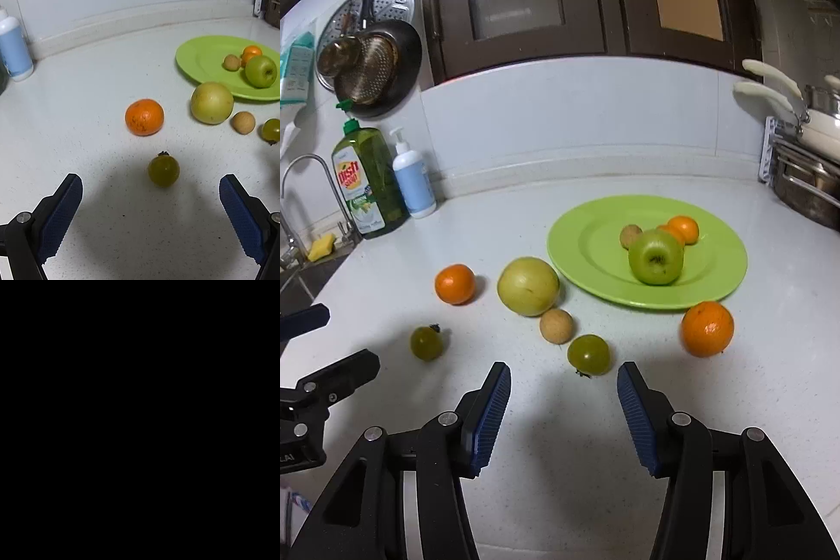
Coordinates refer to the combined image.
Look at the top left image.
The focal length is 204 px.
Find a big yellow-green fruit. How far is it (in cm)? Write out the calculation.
Pixel: (212, 102)
Opposite edges: (207, 124), (216, 82)
Size in pixels = sqrt((216 - 207)^2 + (124 - 82)^2) = 43 px
Real size ≈ 4.7 cm
Distance from the camera = focal length * real size / size in pixels = 204 * 4.7 / 43 = 22.3 cm
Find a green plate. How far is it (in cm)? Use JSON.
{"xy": [200, 59], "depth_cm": 33.9}
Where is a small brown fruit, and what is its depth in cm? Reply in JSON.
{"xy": [231, 62], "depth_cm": 29.7}
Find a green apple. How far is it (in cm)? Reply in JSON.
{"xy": [261, 71], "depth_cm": 25.0}
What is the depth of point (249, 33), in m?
0.468
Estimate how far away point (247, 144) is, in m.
0.212
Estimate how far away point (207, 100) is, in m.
0.209
